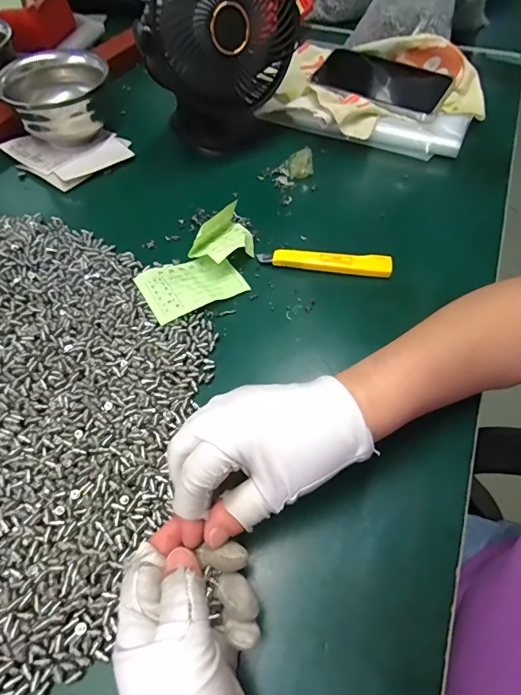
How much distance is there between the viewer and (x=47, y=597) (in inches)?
9.59

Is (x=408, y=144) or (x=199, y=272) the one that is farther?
(x=408, y=144)

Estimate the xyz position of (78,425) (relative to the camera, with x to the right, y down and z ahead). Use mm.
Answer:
(-140, 61, 311)

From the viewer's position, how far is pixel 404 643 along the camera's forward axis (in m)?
0.234

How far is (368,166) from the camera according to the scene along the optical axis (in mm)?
512

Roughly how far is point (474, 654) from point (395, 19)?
0.646 meters

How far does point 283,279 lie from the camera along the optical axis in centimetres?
39.9

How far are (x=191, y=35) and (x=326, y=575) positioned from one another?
0.506m

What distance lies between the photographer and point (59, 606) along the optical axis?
0.794 feet

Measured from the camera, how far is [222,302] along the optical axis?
38.2 centimetres

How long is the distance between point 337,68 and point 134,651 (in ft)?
2.339

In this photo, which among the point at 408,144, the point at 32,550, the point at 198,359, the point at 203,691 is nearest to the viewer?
the point at 203,691

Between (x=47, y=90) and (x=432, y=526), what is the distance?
618 mm

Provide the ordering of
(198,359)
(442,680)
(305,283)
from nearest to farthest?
(442,680) < (198,359) < (305,283)

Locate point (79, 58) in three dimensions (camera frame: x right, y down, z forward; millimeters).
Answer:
(-212, -335, 503)

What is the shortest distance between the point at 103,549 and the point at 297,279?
27.7 cm

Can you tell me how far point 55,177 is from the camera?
1.581 feet

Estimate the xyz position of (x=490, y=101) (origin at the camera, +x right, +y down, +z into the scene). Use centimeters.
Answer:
(28.2, -30.1, 52.3)

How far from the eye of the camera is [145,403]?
31.7 centimetres

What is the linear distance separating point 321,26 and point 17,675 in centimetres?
88.2

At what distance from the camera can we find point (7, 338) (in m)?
0.349

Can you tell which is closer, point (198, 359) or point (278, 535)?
point (278, 535)
